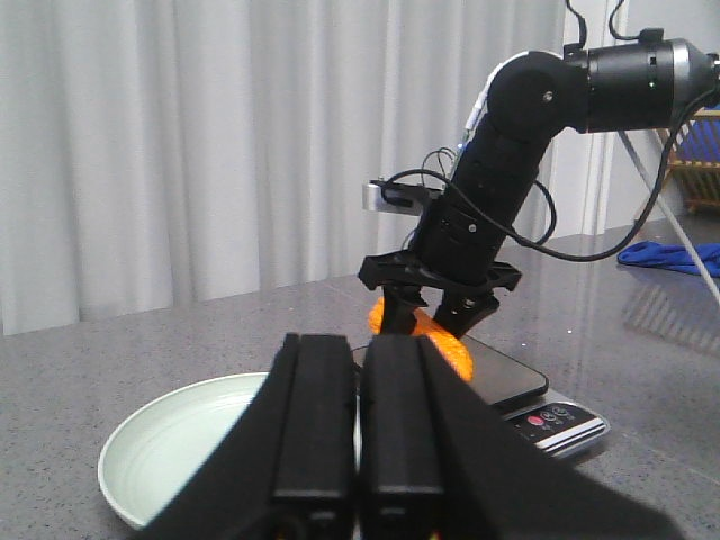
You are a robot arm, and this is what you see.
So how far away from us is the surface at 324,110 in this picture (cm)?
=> 80.4 cm
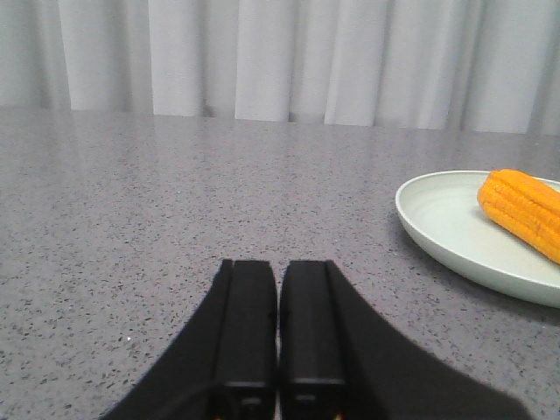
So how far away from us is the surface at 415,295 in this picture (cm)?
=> 26.8 cm
